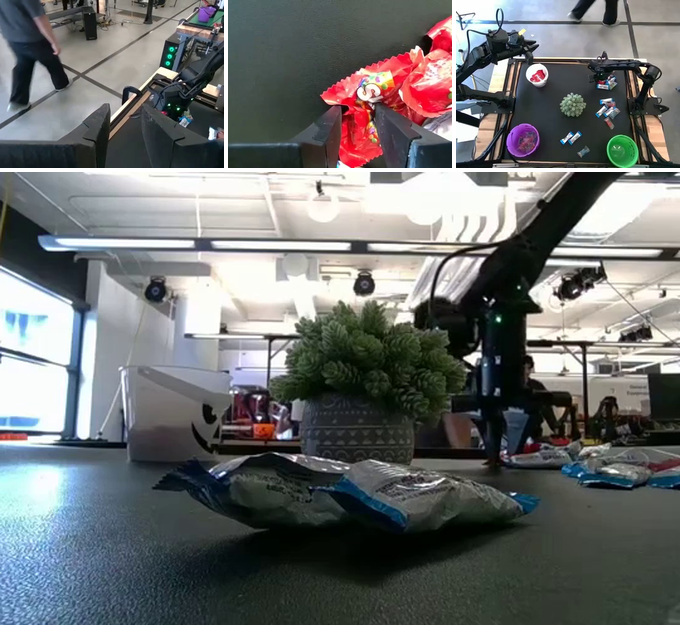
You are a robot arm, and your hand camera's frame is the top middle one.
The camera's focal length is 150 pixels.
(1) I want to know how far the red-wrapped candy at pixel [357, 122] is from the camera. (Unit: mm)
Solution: 98 mm.
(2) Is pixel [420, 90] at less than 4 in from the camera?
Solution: Yes.
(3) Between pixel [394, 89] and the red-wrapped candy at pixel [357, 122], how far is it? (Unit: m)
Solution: 0.031 m.
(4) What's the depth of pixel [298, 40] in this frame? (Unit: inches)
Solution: 3.9 in.
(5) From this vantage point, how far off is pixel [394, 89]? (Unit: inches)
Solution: 3.6 in.
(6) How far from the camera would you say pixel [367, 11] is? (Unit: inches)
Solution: 3.7 in.
